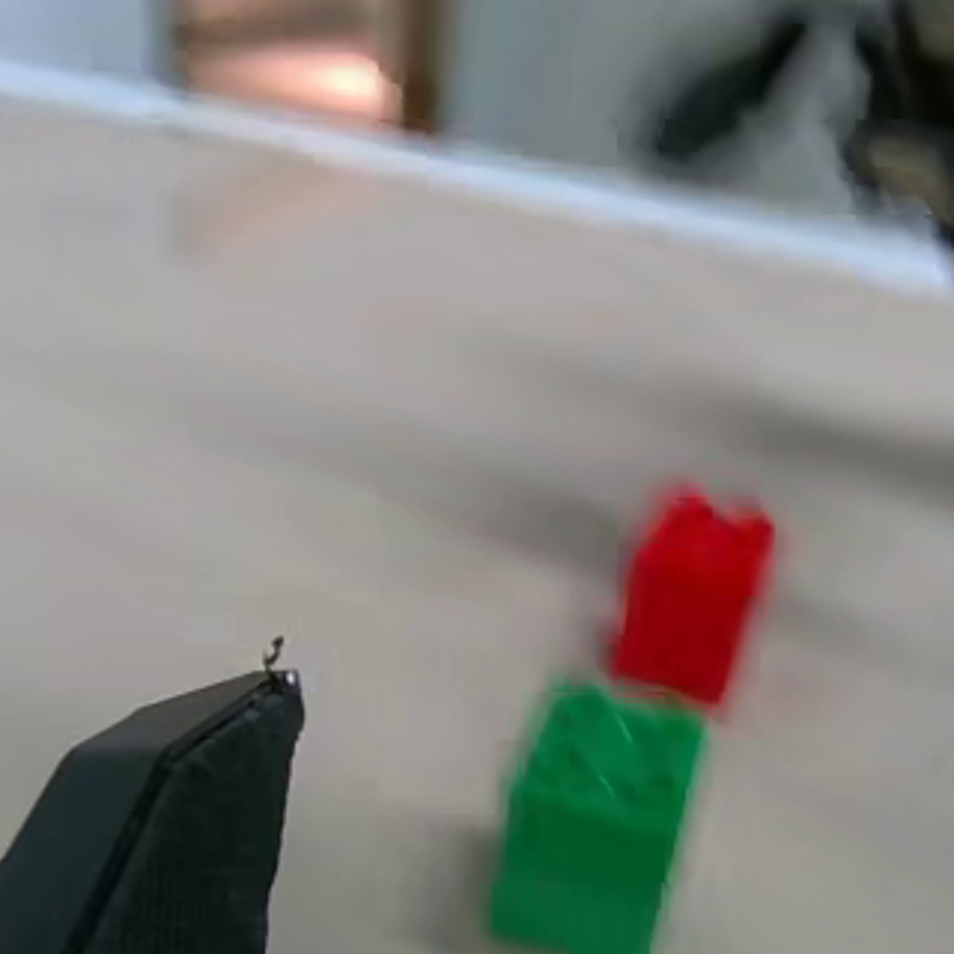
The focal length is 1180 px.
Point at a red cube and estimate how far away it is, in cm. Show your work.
Location: (693, 594)
Endpoints: (624, 572), (752, 615)
Apparent size = √((752 - 624)² + (615 - 572)²) = 135 px
True size ≈ 3.1 cm
Distance = focal length · true size / apparent size = 1180 · 3.1 / 135 = 27.1 cm
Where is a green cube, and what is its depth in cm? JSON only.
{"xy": [600, 827], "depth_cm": 20.0}
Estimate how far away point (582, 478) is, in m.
0.380
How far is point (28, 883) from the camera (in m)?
0.067
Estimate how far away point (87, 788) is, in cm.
7.4
